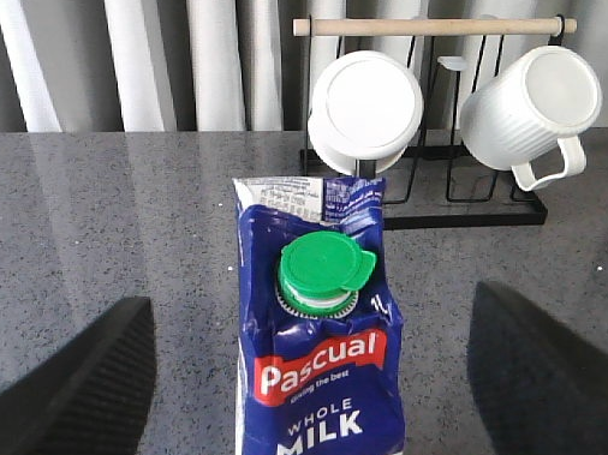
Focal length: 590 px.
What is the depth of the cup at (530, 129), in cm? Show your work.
Actual size ≈ 11.4 cm
Endpoints: (485, 164), (597, 79)
Size in the image = sqrt((597 - 485)^2 + (164 - 79)^2) = 141 px
Depth = focal length * actual size / size in the image = 590 * 11.4 / 141 = 47.7 cm
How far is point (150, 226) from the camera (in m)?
0.531
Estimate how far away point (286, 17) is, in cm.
63.8
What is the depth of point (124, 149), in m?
0.639
